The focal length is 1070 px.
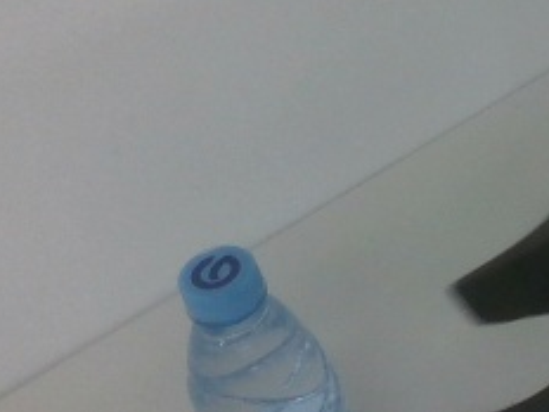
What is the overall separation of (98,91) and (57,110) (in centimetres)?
2.2

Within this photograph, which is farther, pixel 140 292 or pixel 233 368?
pixel 140 292

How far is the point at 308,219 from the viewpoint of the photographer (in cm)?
68.6

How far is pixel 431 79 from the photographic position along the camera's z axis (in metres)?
0.69

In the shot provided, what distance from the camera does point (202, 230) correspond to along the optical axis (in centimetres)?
65.5

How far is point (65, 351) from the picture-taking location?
0.65m

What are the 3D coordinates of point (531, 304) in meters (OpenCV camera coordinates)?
(0.095, 0.037, 0.390)

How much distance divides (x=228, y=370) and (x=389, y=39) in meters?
0.29

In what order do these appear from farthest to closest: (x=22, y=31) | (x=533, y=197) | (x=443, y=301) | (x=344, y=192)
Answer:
1. (x=344, y=192)
2. (x=533, y=197)
3. (x=443, y=301)
4. (x=22, y=31)

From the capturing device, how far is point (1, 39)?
1.766 feet

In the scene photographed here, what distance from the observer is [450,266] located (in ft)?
2.03

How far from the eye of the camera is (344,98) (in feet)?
2.16

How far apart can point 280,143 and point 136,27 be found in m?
0.12

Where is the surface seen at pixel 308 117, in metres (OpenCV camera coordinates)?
(0.021, -0.054, 0.651)

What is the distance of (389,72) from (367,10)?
0.158 ft

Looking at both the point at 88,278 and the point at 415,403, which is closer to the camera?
the point at 415,403

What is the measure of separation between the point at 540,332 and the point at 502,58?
224 mm

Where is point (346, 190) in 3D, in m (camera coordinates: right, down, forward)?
(0.046, -0.010, 0.697)

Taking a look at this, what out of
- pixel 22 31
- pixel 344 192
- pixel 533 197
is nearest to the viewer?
pixel 22 31

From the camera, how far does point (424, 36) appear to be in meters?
0.67

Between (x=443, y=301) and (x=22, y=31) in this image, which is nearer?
(x=22, y=31)

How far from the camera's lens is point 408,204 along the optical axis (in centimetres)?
67.1

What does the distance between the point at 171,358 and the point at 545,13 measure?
33.3 cm
